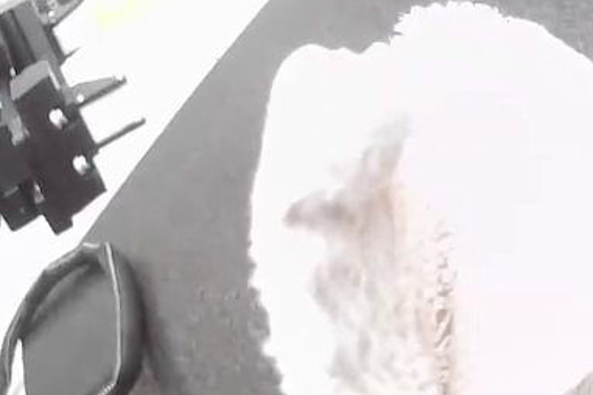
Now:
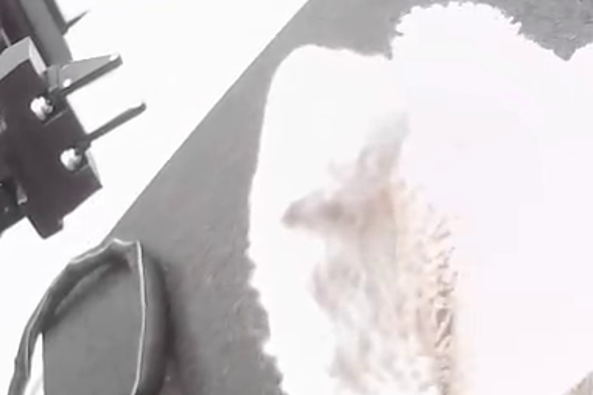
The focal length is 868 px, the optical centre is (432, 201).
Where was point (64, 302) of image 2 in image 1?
[41, 308]
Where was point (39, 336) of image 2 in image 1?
[18, 343]
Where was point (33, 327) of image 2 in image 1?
[12, 334]
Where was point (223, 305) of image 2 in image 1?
[188, 291]
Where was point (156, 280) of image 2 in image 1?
[127, 277]
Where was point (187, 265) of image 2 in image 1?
[154, 260]
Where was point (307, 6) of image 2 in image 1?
[252, 23]
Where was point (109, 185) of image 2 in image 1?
hidden
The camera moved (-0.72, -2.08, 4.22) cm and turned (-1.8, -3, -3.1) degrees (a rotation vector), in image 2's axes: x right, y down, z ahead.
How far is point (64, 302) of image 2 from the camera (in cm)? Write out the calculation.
Same point in image 1: (41, 308)
Lens distortion: too large to triangulate
Depth by eye ≈ 49.4 cm
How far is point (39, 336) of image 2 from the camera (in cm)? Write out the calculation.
Same point in image 1: (18, 343)
Lens distortion: too large to triangulate
Depth by eye ≈ 50.2 cm
